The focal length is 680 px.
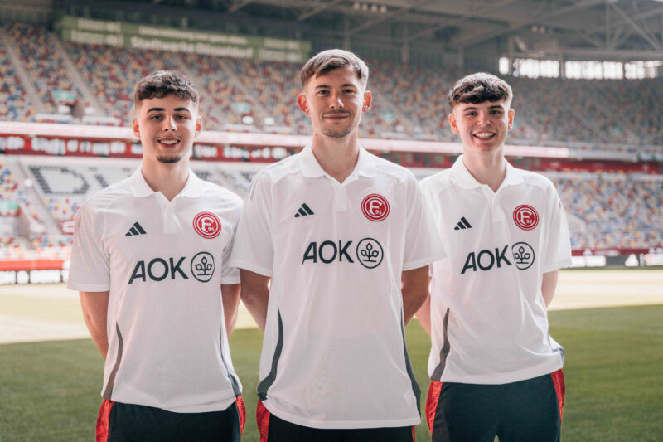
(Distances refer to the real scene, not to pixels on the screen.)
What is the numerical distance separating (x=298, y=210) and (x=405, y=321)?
74 centimetres

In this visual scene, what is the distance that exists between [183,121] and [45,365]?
739cm

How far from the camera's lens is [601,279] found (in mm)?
26422

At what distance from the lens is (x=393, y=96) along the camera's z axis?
156 feet

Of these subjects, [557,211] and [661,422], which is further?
[661,422]

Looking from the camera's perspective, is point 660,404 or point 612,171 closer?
point 660,404

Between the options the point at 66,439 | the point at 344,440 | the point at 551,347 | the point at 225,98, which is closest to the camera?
the point at 344,440

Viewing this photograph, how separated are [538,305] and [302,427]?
4.66ft

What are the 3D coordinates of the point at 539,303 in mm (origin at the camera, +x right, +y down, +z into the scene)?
(1071, 426, 3484)

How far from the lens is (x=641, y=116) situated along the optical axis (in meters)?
52.5

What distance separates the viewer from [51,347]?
1105 centimetres

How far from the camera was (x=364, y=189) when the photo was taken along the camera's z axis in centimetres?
301

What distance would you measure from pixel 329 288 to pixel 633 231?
44.6 metres

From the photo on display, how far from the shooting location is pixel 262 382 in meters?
2.88

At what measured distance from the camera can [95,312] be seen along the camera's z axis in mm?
3279

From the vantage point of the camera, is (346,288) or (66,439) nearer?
(346,288)

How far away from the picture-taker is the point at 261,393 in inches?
114

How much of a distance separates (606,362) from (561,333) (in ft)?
9.62

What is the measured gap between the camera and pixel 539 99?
2024 inches

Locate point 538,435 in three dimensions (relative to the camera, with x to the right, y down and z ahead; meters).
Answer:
(0.99, 1.03, 3.24)

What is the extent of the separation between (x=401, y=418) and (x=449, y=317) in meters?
0.76

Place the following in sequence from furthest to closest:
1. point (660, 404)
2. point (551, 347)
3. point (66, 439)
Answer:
point (660, 404), point (66, 439), point (551, 347)

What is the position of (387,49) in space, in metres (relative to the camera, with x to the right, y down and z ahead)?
(4.18, -12.82, 50.69)
